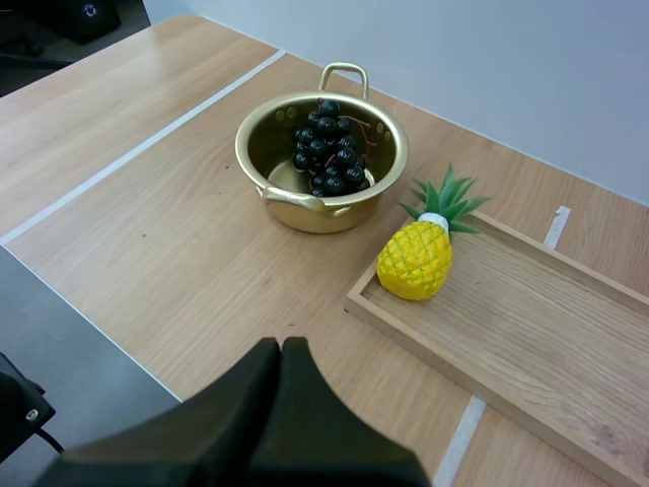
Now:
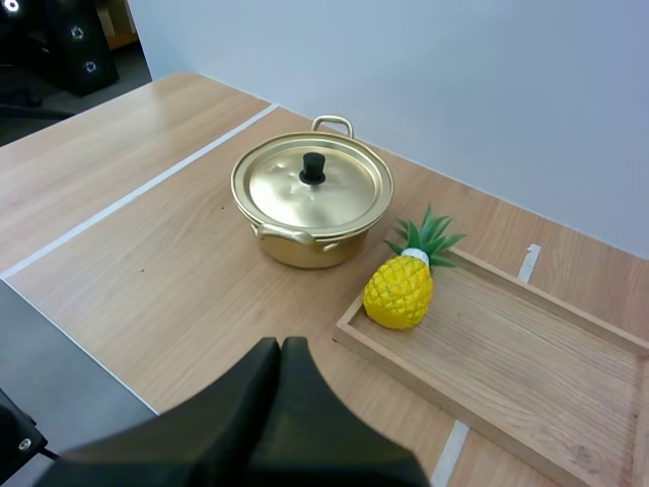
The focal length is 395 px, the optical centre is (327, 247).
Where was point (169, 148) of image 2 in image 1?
[170, 101]
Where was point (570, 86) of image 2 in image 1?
[623, 23]
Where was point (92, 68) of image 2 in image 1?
[92, 12]
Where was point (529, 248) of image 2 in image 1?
[558, 210]
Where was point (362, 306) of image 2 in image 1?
[375, 275]
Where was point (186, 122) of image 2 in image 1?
[187, 72]
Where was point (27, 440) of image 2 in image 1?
[34, 411]
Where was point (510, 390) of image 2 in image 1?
[531, 365]
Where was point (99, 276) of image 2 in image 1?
[100, 241]
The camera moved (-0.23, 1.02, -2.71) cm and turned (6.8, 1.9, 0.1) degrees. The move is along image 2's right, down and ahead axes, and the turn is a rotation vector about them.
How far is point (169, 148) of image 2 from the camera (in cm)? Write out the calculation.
Match in image 1: (170, 101)
Lens distortion: small
Corrected for the turn = (170, 101) rotated by (-6.8, -1.9, -0.1) degrees = (160, 151)
Parallax in x = 160 - 169 = -9 px, too small to triangulate
Depth by eye ≈ 56.3 cm
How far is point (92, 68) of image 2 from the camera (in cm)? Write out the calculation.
Match in image 1: (92, 12)
Lens distortion: small
Corrected for the turn = (92, 12) rotated by (-6.8, -1.9, -0.1) degrees = (89, 68)
Parallax in x = 89 - 92 = -3 px, too small to triangulate
Depth by eye ≈ 205.5 cm
